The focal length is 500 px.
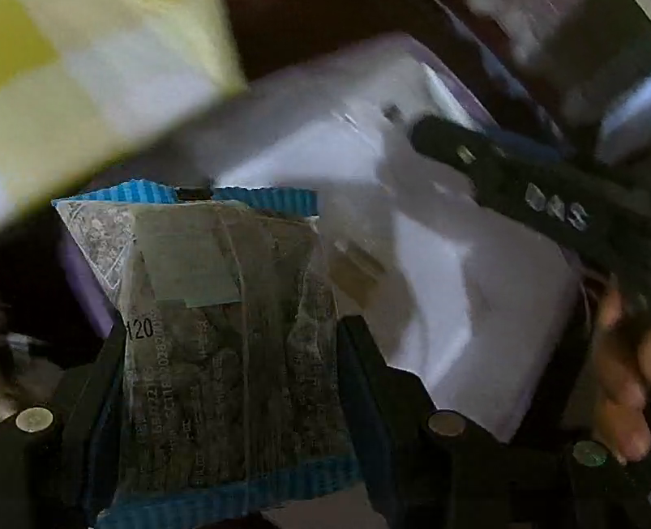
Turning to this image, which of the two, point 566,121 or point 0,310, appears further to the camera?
point 566,121

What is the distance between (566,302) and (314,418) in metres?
0.325

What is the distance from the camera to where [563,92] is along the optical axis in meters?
1.436

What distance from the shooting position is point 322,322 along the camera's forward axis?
0.114 meters

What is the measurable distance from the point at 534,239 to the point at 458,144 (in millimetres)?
254

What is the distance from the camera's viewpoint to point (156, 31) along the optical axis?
21.8 centimetres

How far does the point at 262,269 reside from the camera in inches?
4.29

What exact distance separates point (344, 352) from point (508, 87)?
1788 millimetres

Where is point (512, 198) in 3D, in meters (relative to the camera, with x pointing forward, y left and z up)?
(0.161, -0.064, 0.021)

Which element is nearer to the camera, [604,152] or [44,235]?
[44,235]

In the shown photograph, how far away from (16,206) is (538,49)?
158.9cm

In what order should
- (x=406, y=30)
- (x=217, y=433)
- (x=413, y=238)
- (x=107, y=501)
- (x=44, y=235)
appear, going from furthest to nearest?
(x=406, y=30)
(x=413, y=238)
(x=44, y=235)
(x=217, y=433)
(x=107, y=501)

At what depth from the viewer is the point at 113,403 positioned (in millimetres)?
85

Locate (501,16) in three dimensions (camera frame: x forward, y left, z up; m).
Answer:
(1.377, -0.589, 0.751)

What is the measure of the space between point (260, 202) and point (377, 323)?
0.900ft

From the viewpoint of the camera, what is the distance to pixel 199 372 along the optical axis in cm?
9.7

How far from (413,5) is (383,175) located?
1.360 m

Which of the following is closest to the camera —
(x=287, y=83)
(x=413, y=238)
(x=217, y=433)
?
(x=217, y=433)

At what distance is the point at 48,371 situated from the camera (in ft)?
0.574

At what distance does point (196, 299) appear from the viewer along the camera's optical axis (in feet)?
0.326

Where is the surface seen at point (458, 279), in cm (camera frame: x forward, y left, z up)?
(45.5, -12.4, -1.6)

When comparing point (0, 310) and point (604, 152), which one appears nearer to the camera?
point (0, 310)

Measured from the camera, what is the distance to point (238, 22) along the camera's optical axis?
3.759 ft
